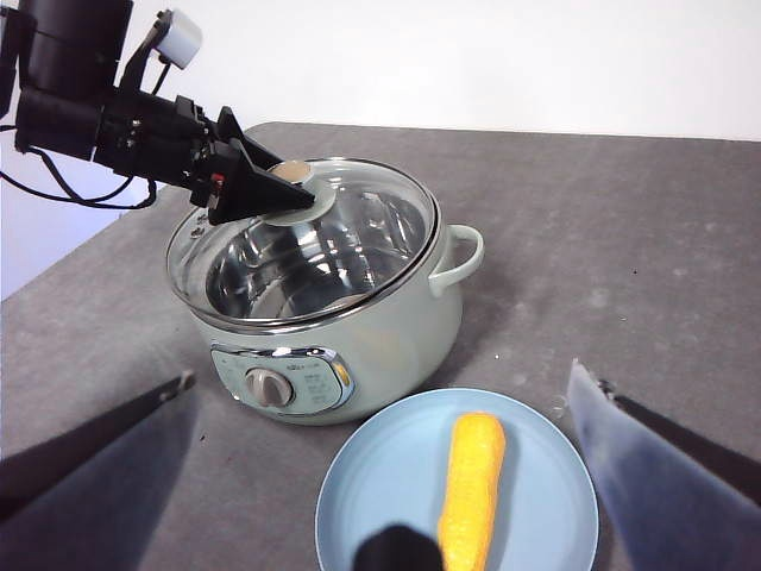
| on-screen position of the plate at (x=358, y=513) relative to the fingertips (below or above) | Below. |
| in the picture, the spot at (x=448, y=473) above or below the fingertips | Below. |
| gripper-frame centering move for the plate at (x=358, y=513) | Left: 1 in / down: 9 in. |
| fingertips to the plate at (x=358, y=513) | 12 in. |
